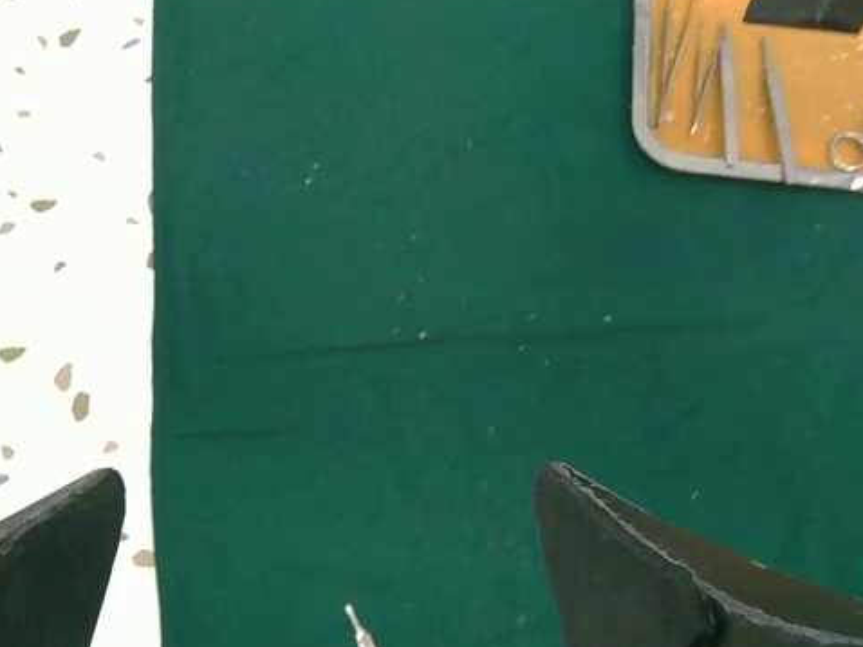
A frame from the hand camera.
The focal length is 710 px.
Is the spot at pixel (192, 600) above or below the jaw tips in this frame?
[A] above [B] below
[B]
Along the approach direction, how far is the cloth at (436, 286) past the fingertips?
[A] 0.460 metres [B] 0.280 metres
[B]
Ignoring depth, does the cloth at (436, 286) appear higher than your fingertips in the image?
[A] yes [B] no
[A]
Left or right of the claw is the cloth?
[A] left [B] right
[B]
